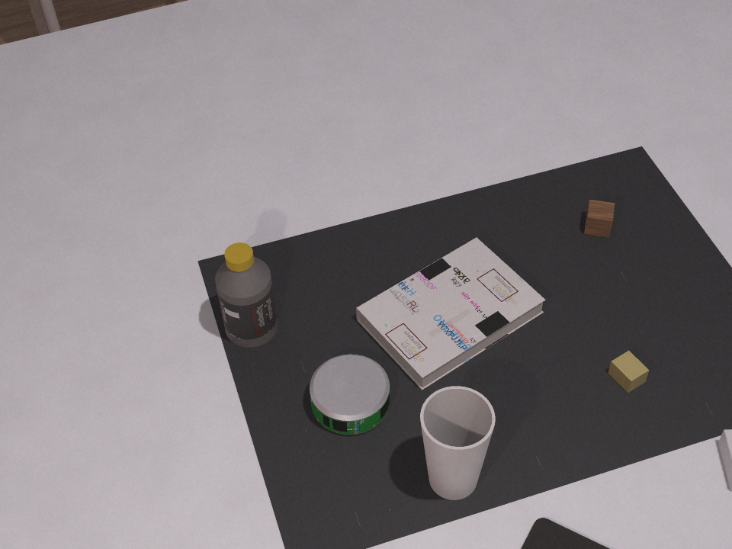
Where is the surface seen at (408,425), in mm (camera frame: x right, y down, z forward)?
(45, 160, 1125)

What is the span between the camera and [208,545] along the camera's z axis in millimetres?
1042

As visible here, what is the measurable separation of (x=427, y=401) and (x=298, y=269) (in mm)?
323

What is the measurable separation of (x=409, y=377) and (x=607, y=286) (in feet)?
0.874

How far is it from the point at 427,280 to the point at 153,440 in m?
0.356

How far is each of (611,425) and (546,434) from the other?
0.070 metres

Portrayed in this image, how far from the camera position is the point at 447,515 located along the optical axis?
1.056 meters

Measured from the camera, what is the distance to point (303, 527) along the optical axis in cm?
105.1

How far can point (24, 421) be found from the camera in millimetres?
1141

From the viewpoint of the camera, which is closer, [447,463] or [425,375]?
[447,463]

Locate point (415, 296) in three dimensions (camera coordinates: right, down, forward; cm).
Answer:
(5.6, 2.6, 120.8)

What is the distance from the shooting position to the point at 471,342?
1.164 m

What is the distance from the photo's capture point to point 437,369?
1.148 meters

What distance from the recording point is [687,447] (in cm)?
110.0

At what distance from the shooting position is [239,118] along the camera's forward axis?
1451mm

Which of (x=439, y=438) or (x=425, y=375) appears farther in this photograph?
(x=425, y=375)

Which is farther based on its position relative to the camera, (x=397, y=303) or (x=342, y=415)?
(x=397, y=303)
